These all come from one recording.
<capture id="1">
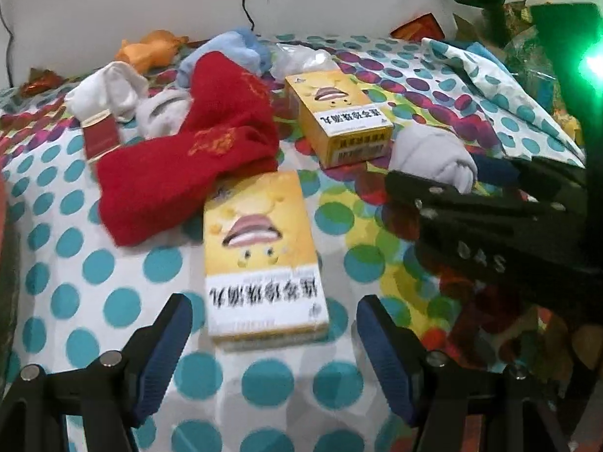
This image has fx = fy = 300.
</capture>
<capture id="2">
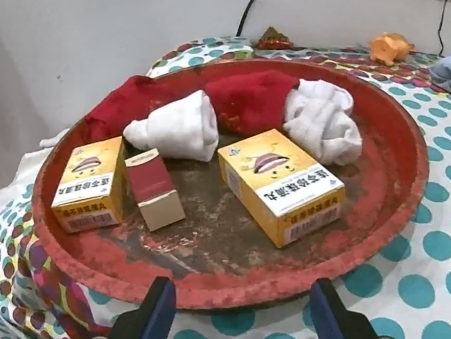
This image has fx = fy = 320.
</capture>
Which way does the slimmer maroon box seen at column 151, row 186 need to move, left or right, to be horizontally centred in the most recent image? right
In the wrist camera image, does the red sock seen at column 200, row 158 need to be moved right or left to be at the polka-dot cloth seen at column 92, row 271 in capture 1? left
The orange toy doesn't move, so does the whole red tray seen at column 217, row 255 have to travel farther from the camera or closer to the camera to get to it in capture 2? farther
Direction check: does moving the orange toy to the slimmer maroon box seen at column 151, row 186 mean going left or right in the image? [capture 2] left
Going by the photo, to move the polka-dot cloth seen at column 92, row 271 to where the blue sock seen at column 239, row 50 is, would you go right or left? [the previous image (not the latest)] right
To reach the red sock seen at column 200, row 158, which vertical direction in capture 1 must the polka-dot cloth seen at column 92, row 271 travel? up
